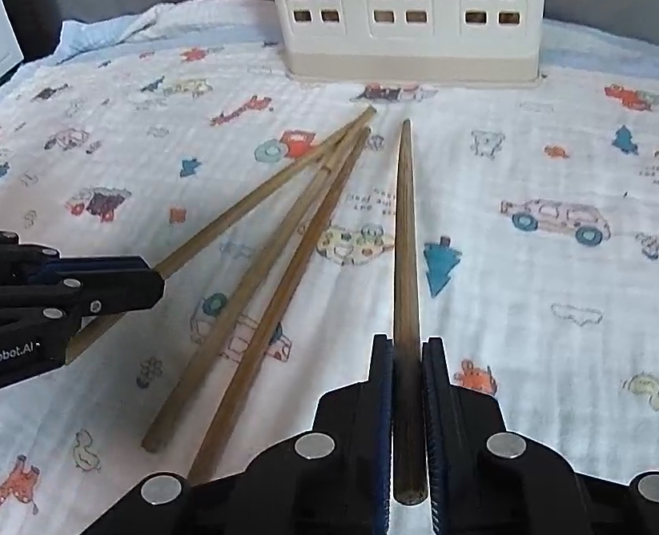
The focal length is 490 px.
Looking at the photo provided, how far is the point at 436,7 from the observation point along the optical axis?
28.0cm

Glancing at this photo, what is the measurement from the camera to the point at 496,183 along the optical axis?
0.25 metres

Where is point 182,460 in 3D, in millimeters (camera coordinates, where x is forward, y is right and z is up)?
(177, -59, -75)

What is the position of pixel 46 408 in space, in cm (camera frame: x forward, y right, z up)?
(20.1, -13.6, -6.8)

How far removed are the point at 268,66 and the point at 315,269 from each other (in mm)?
230

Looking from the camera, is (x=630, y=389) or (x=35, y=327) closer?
(x=35, y=327)

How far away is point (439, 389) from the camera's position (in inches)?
3.76

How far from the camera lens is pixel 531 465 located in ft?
0.22

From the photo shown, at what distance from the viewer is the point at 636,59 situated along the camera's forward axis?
0.32 m

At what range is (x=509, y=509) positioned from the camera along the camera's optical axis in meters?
0.07

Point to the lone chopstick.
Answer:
(404,228)

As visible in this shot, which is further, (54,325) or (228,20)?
(228,20)

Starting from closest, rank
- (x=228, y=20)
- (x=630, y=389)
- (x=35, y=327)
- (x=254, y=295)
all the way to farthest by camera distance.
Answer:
1. (x=35, y=327)
2. (x=630, y=389)
3. (x=254, y=295)
4. (x=228, y=20)

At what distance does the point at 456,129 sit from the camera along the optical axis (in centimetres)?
28.4

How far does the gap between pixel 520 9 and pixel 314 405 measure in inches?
10.43

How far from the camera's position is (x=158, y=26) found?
470 millimetres

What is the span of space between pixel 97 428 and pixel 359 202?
170mm

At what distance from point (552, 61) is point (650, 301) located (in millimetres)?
232
